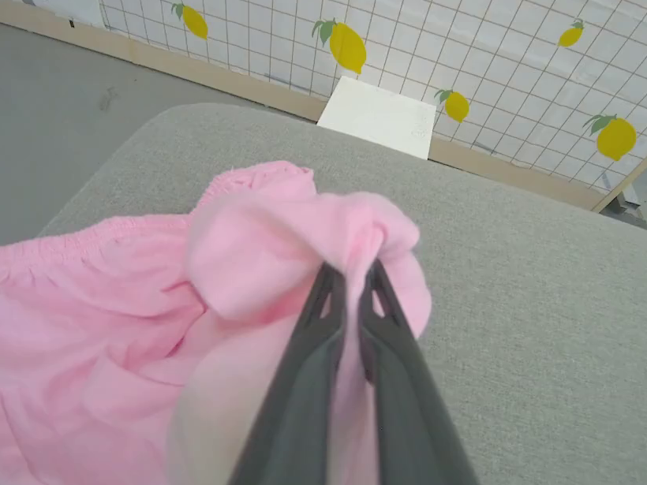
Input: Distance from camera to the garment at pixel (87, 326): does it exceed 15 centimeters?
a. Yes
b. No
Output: a
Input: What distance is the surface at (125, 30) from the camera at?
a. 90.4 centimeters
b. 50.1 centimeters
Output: a
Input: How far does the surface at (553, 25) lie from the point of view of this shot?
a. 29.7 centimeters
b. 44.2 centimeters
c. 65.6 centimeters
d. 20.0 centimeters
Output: c
